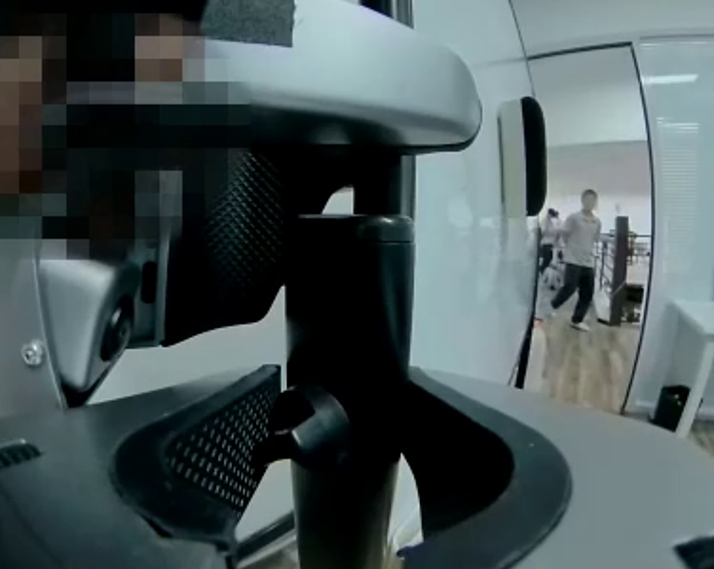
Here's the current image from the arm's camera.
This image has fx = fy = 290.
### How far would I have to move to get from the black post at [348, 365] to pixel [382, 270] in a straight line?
It comes to 3.3 centimeters.

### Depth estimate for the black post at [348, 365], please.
It's about 9.4 centimeters away.

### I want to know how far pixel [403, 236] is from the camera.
8.9 centimeters.

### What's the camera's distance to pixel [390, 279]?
8.9 centimeters.

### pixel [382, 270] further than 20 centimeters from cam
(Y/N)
N

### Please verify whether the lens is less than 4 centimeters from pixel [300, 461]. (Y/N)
N

